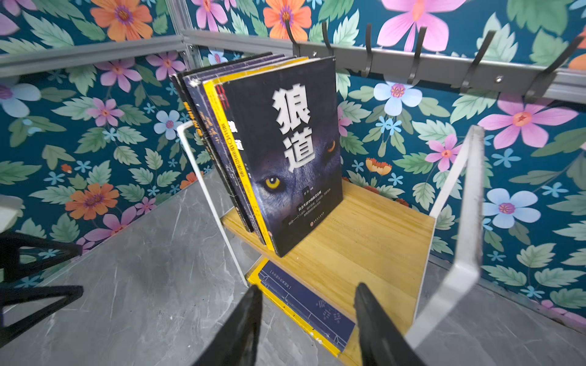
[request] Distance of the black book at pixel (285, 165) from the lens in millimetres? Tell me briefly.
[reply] Looks like 249 mm.
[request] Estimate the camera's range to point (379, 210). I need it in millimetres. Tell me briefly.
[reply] About 344 mm.
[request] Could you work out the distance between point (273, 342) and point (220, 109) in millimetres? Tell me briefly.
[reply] About 395 mm.
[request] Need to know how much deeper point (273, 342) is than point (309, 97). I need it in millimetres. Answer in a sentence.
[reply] The gap is 139 mm.
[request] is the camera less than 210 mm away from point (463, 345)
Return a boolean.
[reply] False
